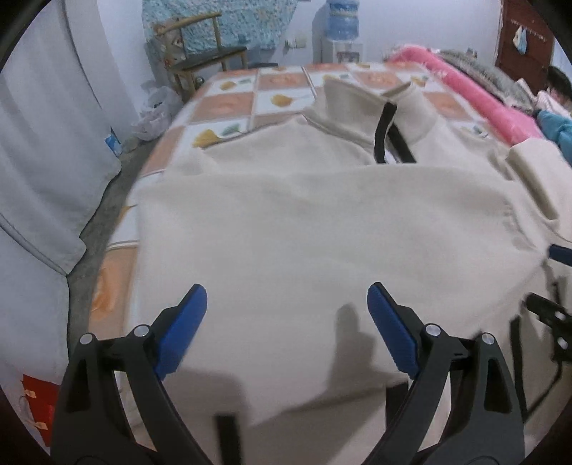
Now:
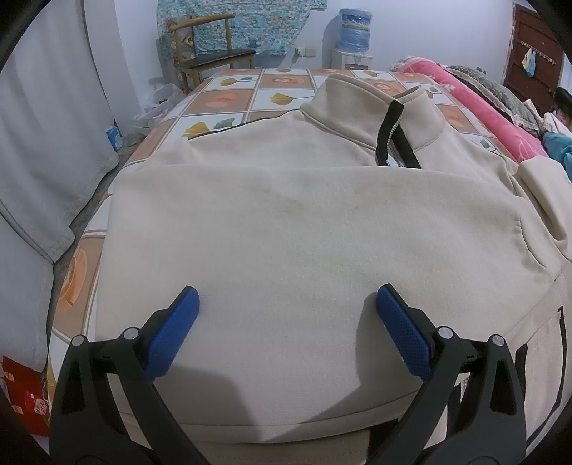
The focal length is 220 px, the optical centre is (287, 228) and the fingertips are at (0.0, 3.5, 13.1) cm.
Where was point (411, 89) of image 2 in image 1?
[404, 85]
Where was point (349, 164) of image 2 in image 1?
[351, 163]
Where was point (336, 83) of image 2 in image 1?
[334, 87]
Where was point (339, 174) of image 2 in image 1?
[343, 174]
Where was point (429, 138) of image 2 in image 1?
[423, 132]
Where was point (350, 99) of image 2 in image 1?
[348, 103]
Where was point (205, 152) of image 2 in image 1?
[220, 161]
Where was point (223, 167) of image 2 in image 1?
[241, 175]
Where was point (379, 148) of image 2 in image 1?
[377, 147]
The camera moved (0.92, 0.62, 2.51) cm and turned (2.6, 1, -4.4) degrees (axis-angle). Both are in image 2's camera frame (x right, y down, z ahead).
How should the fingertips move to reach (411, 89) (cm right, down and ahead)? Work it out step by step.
In image 1: (404, 85)
Lens distortion: too large to triangulate
Depth ≈ 18.3 cm
Right of the camera ≈ 14.1 cm
Down from the camera ≈ -15.7 cm
From the fingertips = (right, down, depth) - fingertips = (14.1, -15.7, 18.3) - (0.0, 3.5, 13.1) = (14.1, -19.2, 5.2) cm
Between the fingers? no
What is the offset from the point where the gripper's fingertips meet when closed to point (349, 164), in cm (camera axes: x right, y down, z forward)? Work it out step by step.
In image 1: (351, 163)
Lens distortion: small
With the camera's turn undone = (351, 163) rotated by (-2.6, -1, 4.4) degrees = (350, 179)
Disparity in y = 179 - 164 = 15 px
Pixels from centre = 179 - 228 = -49 px
Depth = (focal length * move down - pixels from centre * move ahead) / disparity = (220 * 0.62 - (-49) * 2.51) / 15 = (136.4 - (-122.99)) / 15 = 259.39 / 15 = 17.3 cm
Right of the camera ≈ 5.2 cm
Down from the camera ≈ -5.3 cm
From the fingertips = (right, down, depth) - fingertips = (5.2, -5.3, 17.3) - (0.0, 3.5, 13.1) = (5.2, -8.8, 4.2) cm
Between the fingers? no
